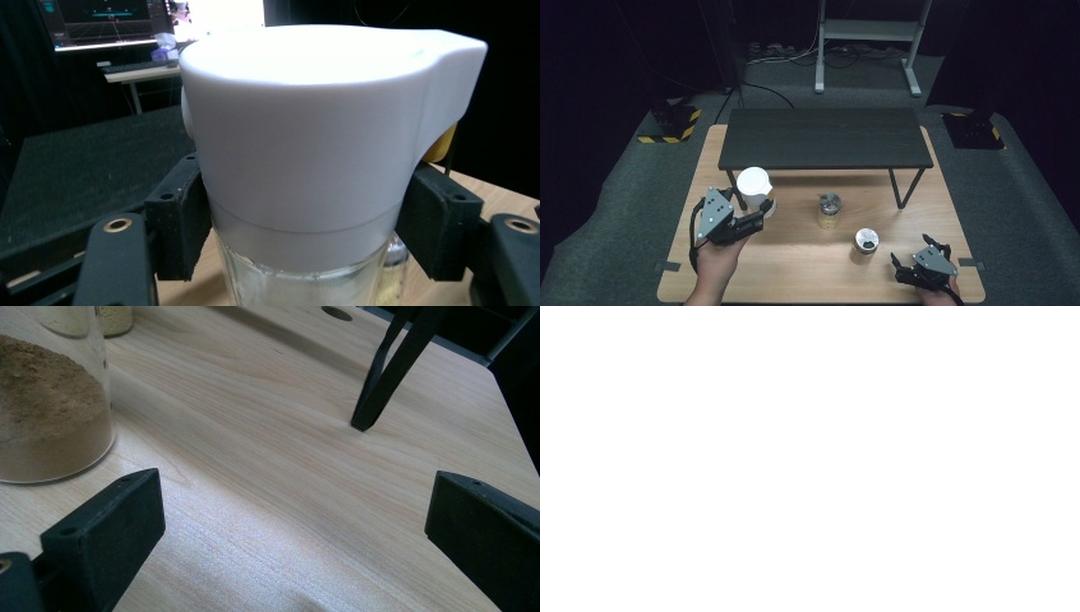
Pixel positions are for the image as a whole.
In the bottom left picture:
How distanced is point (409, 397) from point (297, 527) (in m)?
0.208

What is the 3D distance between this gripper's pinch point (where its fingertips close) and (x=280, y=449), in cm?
6.1

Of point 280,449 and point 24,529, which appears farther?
point 280,449

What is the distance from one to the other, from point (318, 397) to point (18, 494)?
0.193 m

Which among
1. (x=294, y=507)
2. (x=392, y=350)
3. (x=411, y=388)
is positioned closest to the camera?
(x=294, y=507)

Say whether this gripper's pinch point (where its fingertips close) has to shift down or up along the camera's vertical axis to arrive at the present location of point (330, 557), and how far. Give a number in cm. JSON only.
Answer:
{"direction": "down", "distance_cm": 3.9}

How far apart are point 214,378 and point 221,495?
10.3 centimetres

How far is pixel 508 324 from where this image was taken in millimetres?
1388

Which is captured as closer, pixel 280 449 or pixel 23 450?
pixel 23 450

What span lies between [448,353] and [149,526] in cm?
49.5

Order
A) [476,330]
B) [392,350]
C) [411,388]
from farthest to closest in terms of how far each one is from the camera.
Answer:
1. [476,330]
2. [392,350]
3. [411,388]

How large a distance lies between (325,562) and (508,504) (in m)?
0.079

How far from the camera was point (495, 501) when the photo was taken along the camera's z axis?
69 mm

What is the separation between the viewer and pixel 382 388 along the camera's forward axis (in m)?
0.181

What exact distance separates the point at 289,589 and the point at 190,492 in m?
0.064

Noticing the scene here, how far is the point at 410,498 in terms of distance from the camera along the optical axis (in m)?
0.174

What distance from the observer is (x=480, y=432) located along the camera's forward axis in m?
0.266

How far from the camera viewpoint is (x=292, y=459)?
0.169 metres

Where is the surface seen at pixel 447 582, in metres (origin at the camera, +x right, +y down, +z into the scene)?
(0.092, 0.063, 0.141)

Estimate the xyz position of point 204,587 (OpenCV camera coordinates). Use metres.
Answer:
(-0.025, 0.050, 0.108)

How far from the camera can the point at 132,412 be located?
0.159 meters

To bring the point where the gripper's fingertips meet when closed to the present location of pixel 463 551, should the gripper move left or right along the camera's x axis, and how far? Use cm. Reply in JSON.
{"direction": "right", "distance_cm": 4.6}

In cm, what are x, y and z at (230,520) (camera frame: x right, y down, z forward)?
(-1.8, 2.9, 13.0)

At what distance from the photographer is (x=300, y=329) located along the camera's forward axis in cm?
31.7

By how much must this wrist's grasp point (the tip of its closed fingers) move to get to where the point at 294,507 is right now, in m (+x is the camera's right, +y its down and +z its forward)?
(0.005, 0.016, 0.033)

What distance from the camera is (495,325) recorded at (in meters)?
1.417
